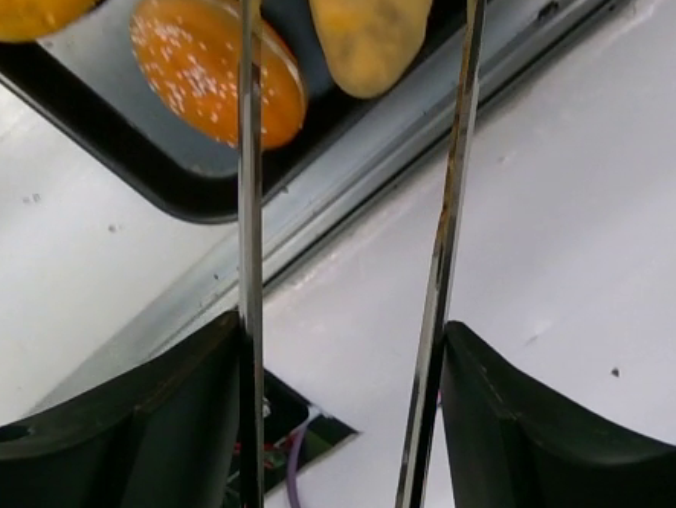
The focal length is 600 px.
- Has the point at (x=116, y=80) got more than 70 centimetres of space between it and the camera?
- no
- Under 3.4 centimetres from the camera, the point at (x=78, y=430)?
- no
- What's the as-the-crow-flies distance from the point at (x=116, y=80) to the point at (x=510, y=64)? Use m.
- 0.193 metres
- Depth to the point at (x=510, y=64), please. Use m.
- 0.305 metres
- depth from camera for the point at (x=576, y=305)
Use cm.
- 38.5 centimetres
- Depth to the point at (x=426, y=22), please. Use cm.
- 27.4 centimetres
